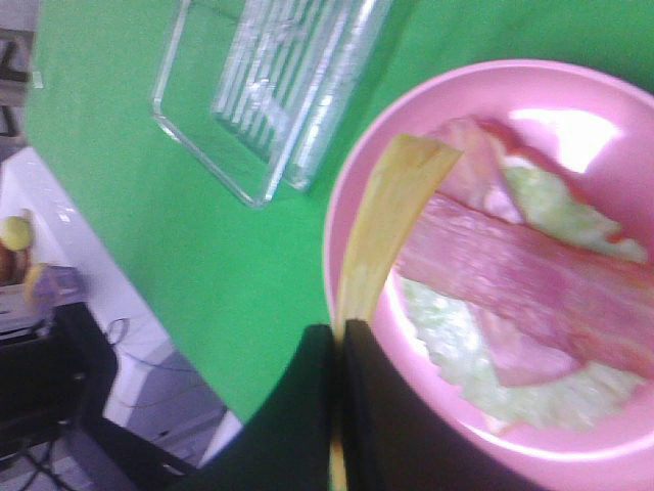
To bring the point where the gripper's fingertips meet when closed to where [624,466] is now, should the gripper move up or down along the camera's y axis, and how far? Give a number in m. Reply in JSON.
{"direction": "down", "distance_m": 0.075}

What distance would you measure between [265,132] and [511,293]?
0.689ft

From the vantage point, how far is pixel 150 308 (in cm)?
49.0

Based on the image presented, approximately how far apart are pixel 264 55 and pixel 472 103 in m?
0.167

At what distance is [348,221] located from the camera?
30.3 centimetres

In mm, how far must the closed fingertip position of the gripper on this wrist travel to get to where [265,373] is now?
290

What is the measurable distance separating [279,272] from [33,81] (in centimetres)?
43.7

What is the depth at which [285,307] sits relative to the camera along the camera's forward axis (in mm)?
376

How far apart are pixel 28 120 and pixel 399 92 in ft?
1.700

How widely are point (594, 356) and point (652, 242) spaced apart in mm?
56

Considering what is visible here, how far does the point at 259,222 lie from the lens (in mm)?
387

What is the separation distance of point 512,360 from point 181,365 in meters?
0.913

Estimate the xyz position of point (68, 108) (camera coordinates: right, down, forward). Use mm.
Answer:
(-279, -128, 557)

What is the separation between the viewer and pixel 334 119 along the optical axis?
1.083ft

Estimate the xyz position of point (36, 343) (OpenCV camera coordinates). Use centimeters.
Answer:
(-28.2, 11.2, 50.1)

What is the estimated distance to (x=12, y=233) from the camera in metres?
1.163

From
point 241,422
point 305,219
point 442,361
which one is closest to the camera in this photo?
point 442,361

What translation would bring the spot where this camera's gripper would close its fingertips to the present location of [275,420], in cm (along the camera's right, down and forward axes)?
(-0.8, -0.2, -4.2)

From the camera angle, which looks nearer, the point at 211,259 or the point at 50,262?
the point at 211,259

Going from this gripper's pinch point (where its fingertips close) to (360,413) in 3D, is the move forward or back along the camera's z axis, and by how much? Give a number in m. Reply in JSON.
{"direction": "back", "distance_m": 0.039}

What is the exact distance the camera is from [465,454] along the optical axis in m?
0.067

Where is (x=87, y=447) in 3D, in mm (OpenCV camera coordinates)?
(-245, 224, 527)

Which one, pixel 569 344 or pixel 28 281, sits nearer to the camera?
pixel 569 344

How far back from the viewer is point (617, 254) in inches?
8.32

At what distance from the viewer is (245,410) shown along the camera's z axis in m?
0.413

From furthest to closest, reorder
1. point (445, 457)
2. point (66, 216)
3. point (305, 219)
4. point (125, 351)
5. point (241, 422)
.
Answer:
point (66, 216) → point (125, 351) → point (241, 422) → point (305, 219) → point (445, 457)

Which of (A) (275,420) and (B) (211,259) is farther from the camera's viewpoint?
(B) (211,259)
